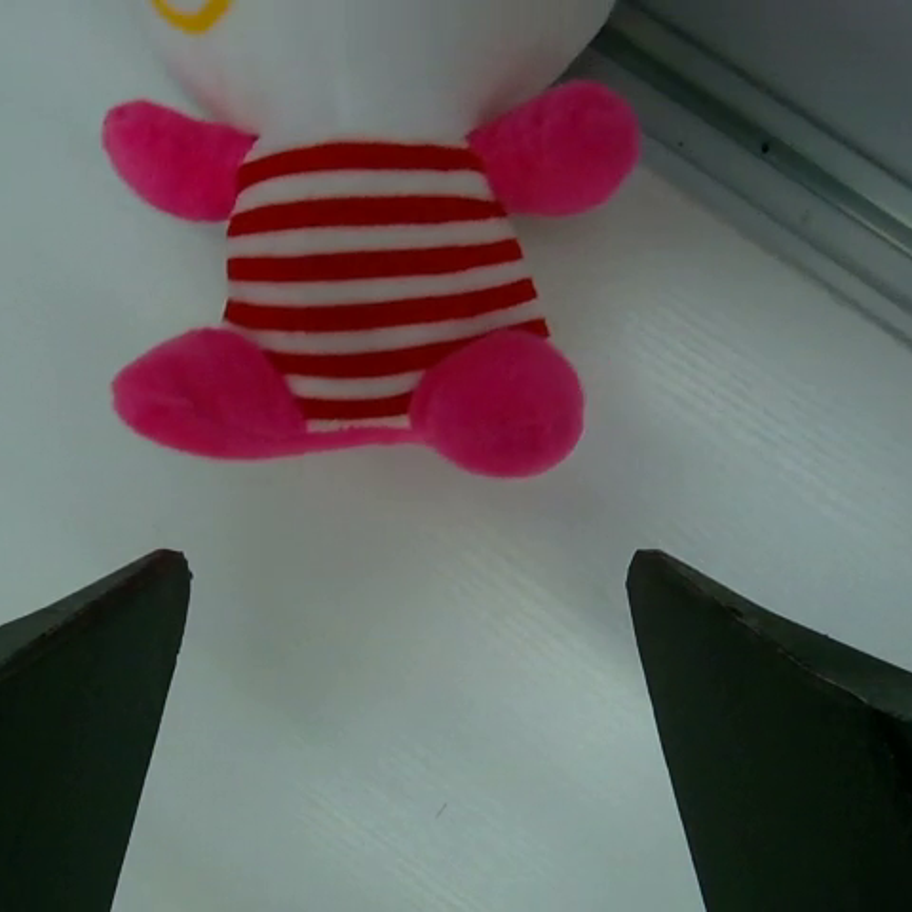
Q1. Is the pink striped plush doll at a distance of less than 4cm from the tips of the gripper fingers? (Y/N)
A1. N

